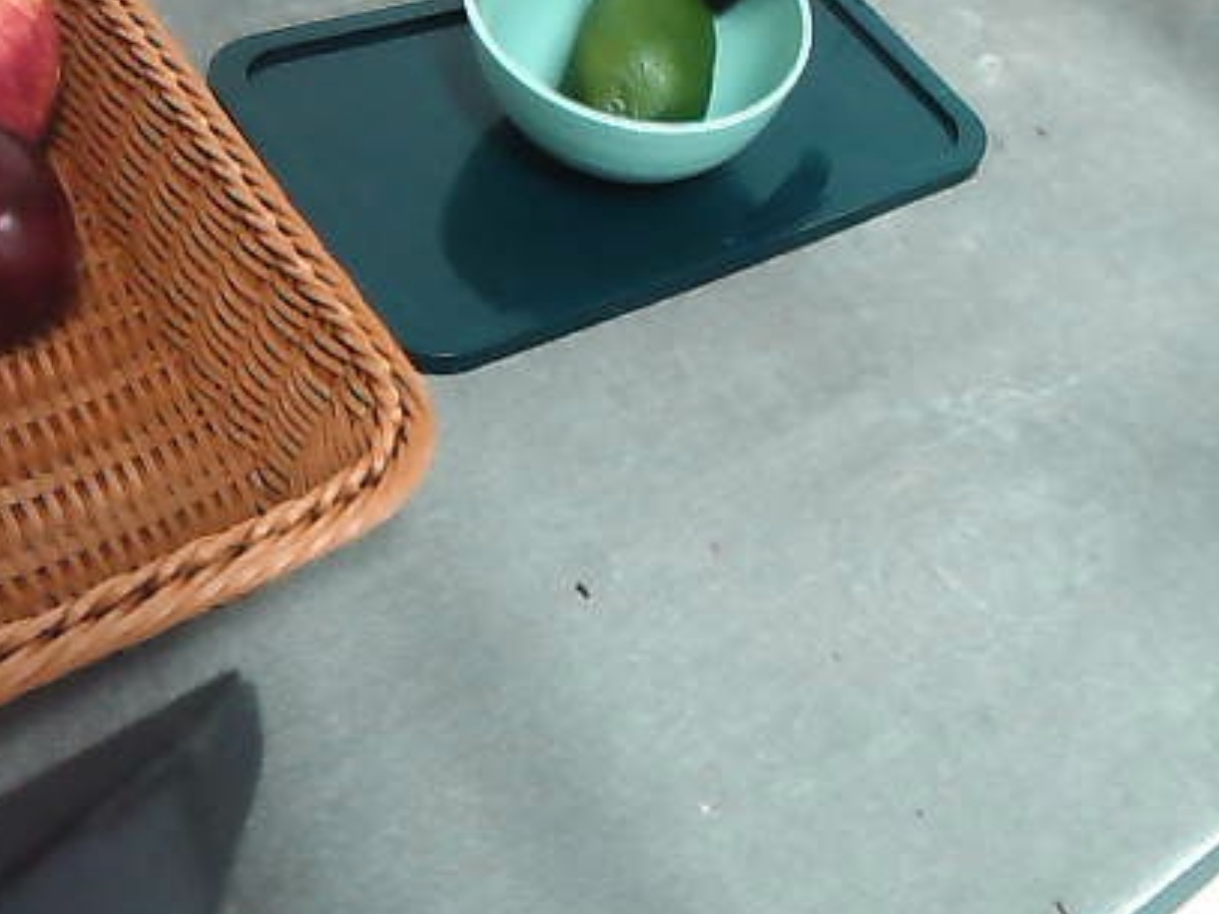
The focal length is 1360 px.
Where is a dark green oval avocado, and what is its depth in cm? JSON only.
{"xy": [648, 49], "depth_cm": 46.9}
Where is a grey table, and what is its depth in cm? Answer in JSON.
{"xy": [986, 498], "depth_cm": 44.6}
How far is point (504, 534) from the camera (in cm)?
39.8
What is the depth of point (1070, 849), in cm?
37.7
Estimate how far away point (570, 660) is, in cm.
37.8
